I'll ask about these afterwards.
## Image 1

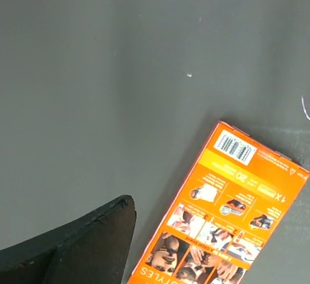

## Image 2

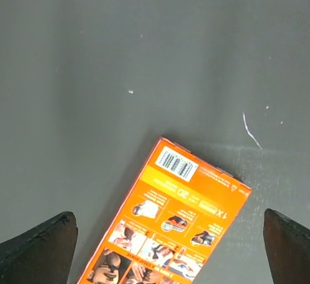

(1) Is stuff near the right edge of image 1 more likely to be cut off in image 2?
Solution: no
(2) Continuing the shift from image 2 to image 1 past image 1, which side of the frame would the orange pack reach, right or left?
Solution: right
